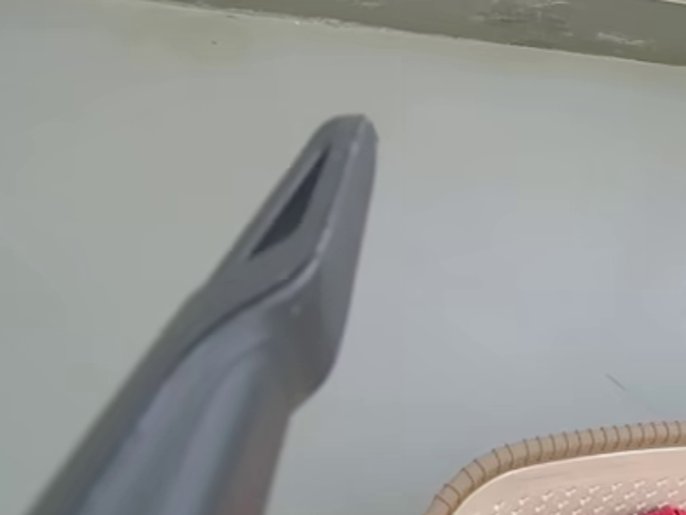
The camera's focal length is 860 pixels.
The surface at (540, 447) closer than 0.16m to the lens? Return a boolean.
False
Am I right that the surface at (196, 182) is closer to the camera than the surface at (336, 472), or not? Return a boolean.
False
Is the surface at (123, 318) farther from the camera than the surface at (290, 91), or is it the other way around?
surface at (290, 91)
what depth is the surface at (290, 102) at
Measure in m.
0.646
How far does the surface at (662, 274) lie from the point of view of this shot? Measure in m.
0.601
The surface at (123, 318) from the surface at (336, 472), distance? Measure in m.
0.156
